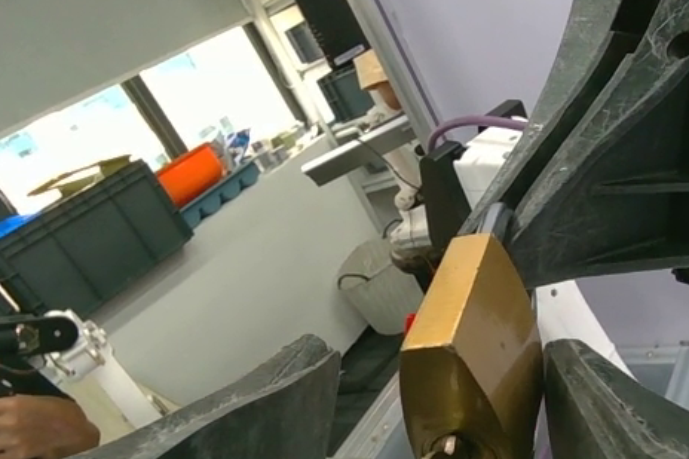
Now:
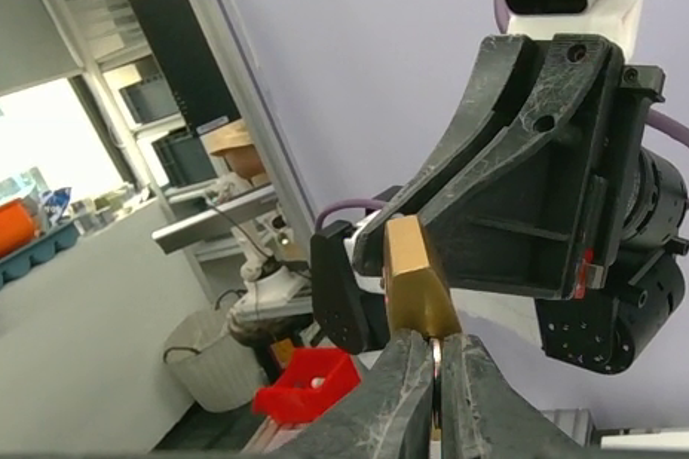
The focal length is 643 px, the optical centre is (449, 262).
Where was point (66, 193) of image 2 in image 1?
[246, 135]
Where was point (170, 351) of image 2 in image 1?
[343, 278]
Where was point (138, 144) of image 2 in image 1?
[305, 84]
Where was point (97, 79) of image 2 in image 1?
[265, 24]
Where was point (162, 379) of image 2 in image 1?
[338, 304]
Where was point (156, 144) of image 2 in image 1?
[321, 82]
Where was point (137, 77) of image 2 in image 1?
[300, 18]
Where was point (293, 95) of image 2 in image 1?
[418, 15]
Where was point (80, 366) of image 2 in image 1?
[268, 291]
